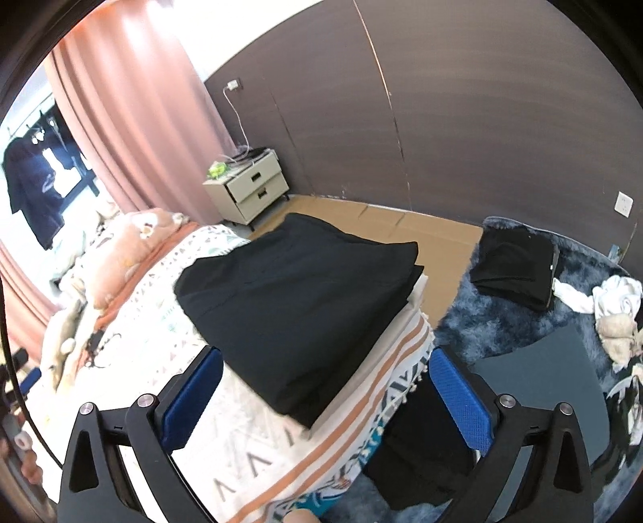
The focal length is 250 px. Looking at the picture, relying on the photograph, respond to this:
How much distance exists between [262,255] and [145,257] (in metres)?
0.91

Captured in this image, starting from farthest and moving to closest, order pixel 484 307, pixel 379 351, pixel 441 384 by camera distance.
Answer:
pixel 484 307 → pixel 379 351 → pixel 441 384

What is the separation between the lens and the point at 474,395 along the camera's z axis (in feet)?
0.23

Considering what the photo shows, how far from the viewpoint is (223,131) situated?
1603 mm

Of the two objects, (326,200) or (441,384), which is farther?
(326,200)

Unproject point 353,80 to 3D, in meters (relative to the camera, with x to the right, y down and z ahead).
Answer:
(0.124, -0.874, 0.853)

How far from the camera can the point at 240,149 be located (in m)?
1.66

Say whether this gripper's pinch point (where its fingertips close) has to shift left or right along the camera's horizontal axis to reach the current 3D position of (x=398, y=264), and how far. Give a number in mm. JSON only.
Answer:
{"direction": "right", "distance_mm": 96}

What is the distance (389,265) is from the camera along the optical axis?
1.061 ft

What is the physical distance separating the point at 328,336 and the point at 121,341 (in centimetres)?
82.1

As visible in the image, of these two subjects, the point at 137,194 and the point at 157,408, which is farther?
the point at 137,194

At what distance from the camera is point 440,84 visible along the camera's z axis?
0.66 m

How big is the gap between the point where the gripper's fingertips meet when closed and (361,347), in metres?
0.17

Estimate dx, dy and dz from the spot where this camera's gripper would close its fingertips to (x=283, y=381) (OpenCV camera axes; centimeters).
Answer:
(-4.4, 7.0, 9.9)

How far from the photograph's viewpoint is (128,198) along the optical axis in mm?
1213

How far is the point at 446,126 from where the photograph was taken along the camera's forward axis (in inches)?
30.81

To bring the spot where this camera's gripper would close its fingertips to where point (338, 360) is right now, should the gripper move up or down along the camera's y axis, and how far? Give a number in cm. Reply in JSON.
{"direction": "down", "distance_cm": 5.5}

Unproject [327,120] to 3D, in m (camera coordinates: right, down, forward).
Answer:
(0.008, -0.810, 1.118)

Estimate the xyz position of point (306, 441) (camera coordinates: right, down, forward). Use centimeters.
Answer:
(-2.8, 24.1, 30.0)

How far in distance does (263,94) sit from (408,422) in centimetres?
170.2

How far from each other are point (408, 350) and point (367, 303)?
0.677ft

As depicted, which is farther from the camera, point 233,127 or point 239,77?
point 233,127

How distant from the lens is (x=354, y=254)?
1.154 feet

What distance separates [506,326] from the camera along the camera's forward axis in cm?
64.5

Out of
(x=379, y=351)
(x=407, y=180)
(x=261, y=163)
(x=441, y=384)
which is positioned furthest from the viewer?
(x=261, y=163)

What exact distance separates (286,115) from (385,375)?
57.06 inches

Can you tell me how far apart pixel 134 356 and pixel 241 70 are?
1.63 metres
